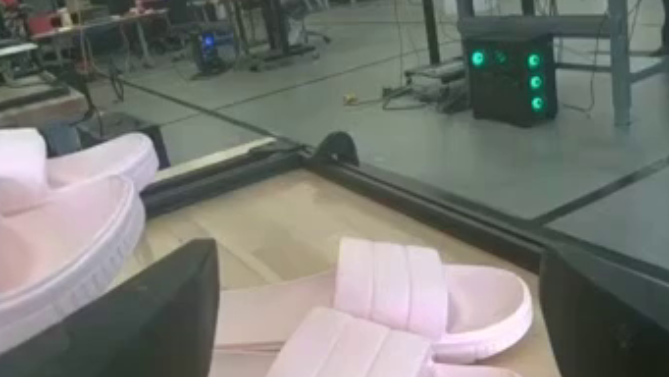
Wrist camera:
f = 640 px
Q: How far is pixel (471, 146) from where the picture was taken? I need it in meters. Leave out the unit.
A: 3.57
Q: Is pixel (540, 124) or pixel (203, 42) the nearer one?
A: pixel (540, 124)
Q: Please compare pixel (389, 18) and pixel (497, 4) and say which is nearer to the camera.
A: pixel (497, 4)
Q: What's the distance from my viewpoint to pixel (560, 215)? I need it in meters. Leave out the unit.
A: 2.57
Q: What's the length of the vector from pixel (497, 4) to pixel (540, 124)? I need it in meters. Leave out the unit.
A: 0.81
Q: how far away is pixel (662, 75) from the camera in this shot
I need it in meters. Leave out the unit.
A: 3.90
